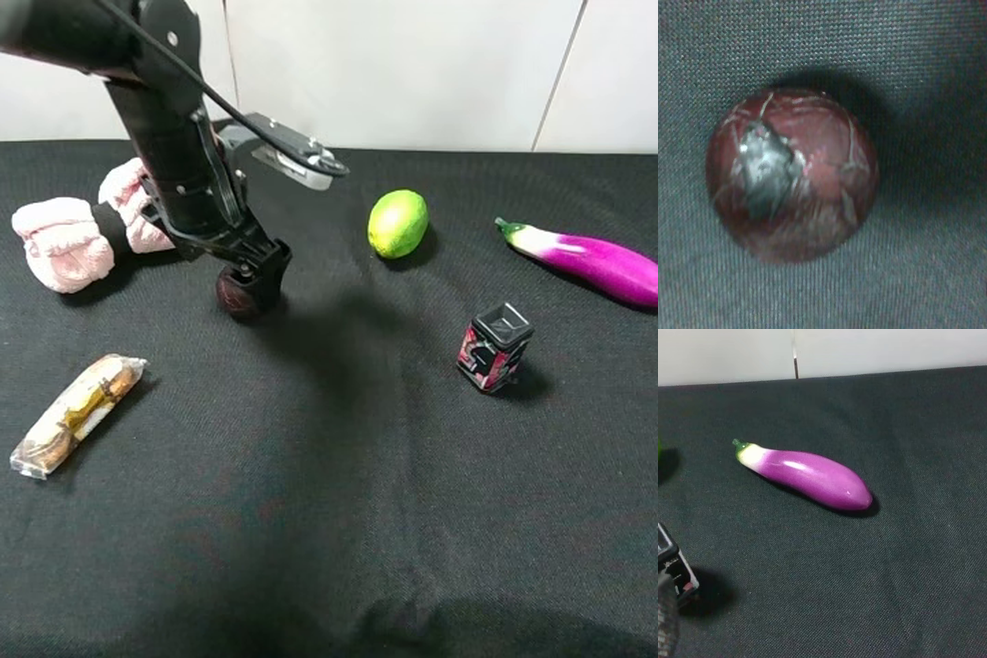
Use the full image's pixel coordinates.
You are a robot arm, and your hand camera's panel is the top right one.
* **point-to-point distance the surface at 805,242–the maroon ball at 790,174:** 2.3 centimeters
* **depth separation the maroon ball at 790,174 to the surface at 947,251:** 6.9 centimeters
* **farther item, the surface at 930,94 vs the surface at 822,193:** the surface at 930,94
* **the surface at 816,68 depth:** 16.4 centimeters
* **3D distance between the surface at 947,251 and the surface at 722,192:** 11.0 centimeters
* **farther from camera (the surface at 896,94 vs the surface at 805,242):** the surface at 896,94
